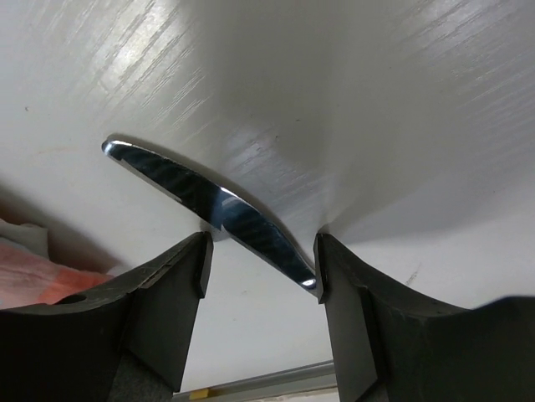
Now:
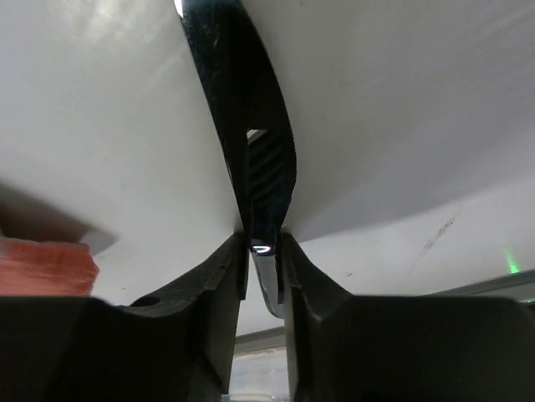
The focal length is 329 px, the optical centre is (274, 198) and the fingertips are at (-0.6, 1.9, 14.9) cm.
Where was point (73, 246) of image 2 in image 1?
[103, 277]
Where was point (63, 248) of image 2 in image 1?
[96, 277]
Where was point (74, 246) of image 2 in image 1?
[104, 277]
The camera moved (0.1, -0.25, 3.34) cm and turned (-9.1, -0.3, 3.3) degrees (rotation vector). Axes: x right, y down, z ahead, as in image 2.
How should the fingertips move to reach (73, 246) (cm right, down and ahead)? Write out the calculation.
Same point in image 1: (103, 277)
Lens distortion: small
Without the rotation = (103, 277) rotated by (9.1, 0.3, -3.3) degrees = (113, 233)
Parallax in x = 113 − 73 = 40 px
Pixels from centre = 113 − 274 = -161 px
Depth = (focal length × move right − pixels from centre × move ahead) / parallax = (329 × 0.1 − (-161) × 3.34) / 40 = (32.9 − (-537.74)) / 40 = 570.64 / 40 = 14.3 cm
Right of the camera ≈ -8.9 cm
Down from the camera ≈ 2.1 cm
Offset = (right, down, depth) − fingertips = (-8.9, 2.1, 14.3) − (-0.6, 1.9, 14.9) = (-8.3, 0.2, -0.6) cm
Would the fingertips close on that exact spot? no
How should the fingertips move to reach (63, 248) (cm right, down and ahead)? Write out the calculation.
Same point in image 1: (96, 277)
Lens distortion: small
Without the rotation = (96, 277) rotated by (9.1, 0.3, -3.3) degrees = (106, 233)
Parallax in x = 106 − 63 = 43 px
Pixels from centre = 106 − 274 = -168 px
Depth = (focal length × move right − pixels from centre × move ahead) / parallax = (329 × 0.1 − (-168) × 3.34) / 43 = (32.9 − (-561.12)) / 43 = 594.02 / 43 = 13.8 cm
Right of the camera = (x − centre x) × depth / focal length = (63 − 274) × 13.8 / 329 = -8.9 cm
Down from the camera = (y − centre y) × depth / focal length = (248 − 198) × 13.8 / 329 = 2.1 cm
Offset = (right, down, depth) − fingertips = (-8.9, 2.1, 13.8) − (-0.6, 1.9, 14.9) = (-8.3, 0.2, -1.1) cm
Would the fingertips close on that exact spot? no
